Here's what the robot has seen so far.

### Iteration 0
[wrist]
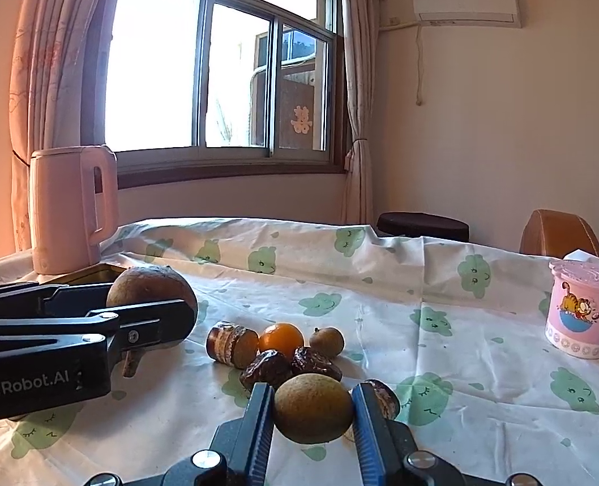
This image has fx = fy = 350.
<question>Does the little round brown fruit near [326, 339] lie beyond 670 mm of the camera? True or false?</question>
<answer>false</answer>
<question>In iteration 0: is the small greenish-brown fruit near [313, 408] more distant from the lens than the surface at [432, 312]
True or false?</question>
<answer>false</answer>
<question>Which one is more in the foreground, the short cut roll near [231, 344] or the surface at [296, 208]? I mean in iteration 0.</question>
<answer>short cut roll near [231, 344]</answer>

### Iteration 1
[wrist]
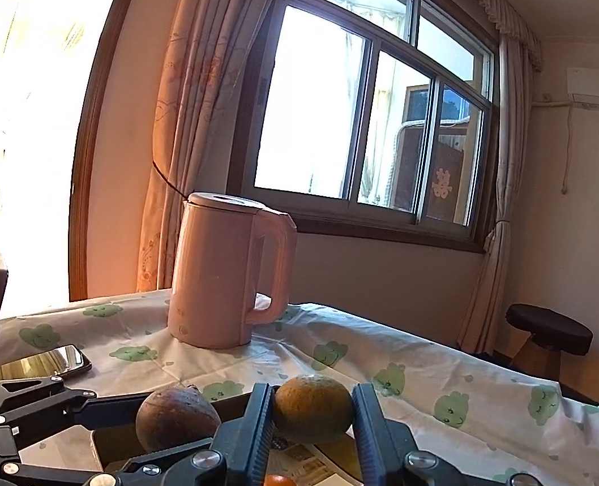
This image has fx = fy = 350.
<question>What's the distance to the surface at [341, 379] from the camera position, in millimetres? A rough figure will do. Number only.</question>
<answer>421</answer>
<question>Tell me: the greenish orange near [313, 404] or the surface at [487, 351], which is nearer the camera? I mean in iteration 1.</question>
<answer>greenish orange near [313, 404]</answer>
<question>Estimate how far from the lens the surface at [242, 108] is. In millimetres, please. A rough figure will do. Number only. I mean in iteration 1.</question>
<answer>1205</answer>
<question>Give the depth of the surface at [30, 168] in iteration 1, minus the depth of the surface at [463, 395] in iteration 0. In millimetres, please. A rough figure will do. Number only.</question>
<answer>666</answer>
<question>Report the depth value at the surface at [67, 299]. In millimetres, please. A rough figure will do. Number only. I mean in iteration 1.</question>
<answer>1013</answer>
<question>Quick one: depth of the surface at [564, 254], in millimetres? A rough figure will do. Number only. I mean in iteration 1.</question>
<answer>1899</answer>
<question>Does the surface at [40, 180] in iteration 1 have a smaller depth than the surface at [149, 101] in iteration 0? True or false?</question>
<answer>true</answer>
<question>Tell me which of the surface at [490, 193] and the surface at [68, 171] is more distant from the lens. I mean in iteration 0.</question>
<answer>surface at [490, 193]</answer>
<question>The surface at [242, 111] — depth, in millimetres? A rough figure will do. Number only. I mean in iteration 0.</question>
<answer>1859</answer>
